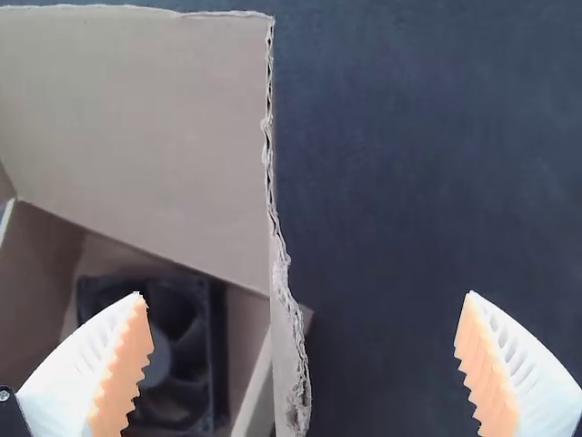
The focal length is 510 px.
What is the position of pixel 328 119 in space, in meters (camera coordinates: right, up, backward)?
(0.020, 0.072, -0.325)

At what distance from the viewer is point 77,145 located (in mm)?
187

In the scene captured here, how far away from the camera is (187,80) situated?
14.2 cm

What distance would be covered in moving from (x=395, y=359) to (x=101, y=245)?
0.210 meters

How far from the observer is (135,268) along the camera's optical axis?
31.9 centimetres

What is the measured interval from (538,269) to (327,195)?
5.71 inches

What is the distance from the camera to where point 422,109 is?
317mm

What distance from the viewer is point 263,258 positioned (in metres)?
0.201

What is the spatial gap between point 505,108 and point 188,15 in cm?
25.5

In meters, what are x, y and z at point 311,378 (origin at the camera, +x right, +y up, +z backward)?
(0.008, -0.089, -0.291)

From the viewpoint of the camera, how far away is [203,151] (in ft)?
0.539

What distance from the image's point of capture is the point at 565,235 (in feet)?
0.934

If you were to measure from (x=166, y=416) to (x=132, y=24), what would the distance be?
8.94 inches

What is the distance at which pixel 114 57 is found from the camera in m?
0.143

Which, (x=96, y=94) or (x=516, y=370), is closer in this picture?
(x=516, y=370)

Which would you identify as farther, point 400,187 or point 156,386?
point 400,187

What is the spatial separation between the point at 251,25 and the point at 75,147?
0.355 feet

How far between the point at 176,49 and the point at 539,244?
0.251 metres

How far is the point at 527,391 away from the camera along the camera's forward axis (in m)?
0.093

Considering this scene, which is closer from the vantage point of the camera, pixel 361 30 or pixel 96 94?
pixel 96 94

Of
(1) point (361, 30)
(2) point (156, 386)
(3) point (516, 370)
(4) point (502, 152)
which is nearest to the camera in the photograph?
(3) point (516, 370)

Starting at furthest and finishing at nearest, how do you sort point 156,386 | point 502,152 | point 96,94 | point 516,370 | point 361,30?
point 361,30 > point 502,152 > point 156,386 > point 96,94 > point 516,370

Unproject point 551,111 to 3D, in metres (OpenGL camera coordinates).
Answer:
(0.180, 0.084, -0.304)
